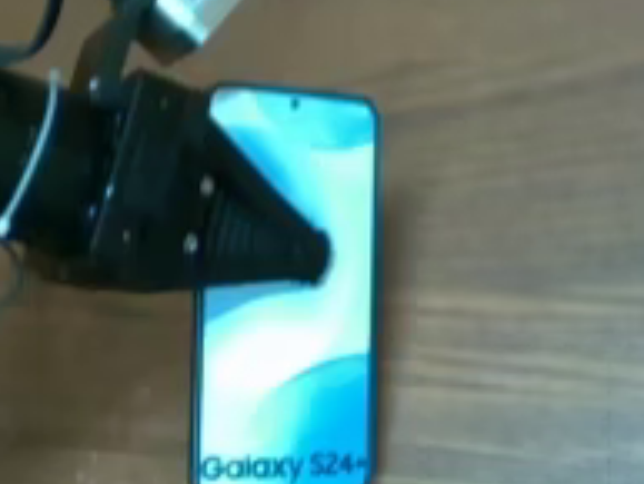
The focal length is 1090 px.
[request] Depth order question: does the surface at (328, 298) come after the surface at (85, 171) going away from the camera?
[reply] Yep
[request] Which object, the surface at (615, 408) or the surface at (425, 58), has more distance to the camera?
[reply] The surface at (425, 58)
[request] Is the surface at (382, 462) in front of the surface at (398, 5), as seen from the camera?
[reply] Yep
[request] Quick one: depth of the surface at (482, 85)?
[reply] ~52.6 centimeters
